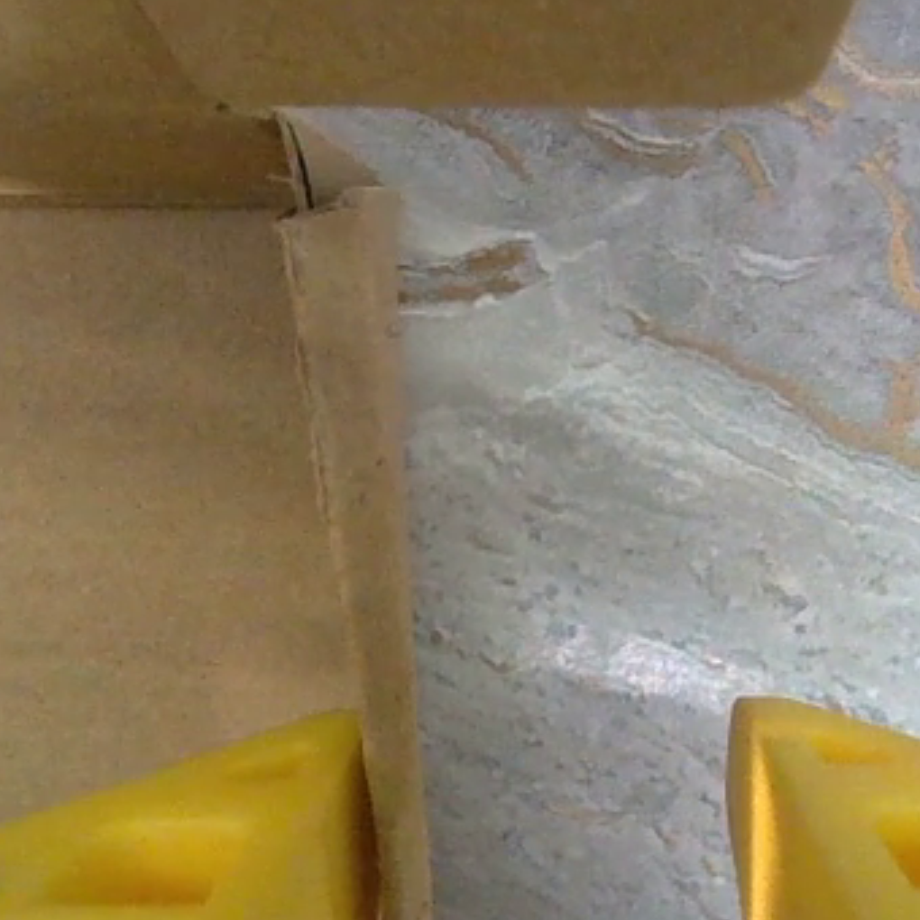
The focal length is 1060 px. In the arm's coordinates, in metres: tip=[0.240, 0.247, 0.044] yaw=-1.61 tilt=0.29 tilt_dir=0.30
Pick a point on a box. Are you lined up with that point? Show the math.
Box: pixel (44, 520)
Where the gripper would land: (584, 619)
Offset right in the image ≈ -0.061 m
Offset up in the image ≈ 0.013 m
Image right, in the arm's axes = (cos(yaw), sin(yaw)) = (cos(-1.61), sin(-1.61)) = (-0.039, -0.999)
Image up, in the arm's axes = (-sin(yaw), cos(yaw)) = (0.999, -0.039)
Move = offset right × image right + offset up × image up = -0.061 × (-0.039, -0.999) + 0.013 × (0.999, -0.039) = (0.015, 0.060) m
Target = tip + move = (0.240, 0.247) + (0.015, 0.060) = (0.255, 0.307) m
Length of the move = √(0.015² + 0.060²) = 0.062 m
Lined up (within 0.02 m)? 0.062 ≥ 0.02, so no
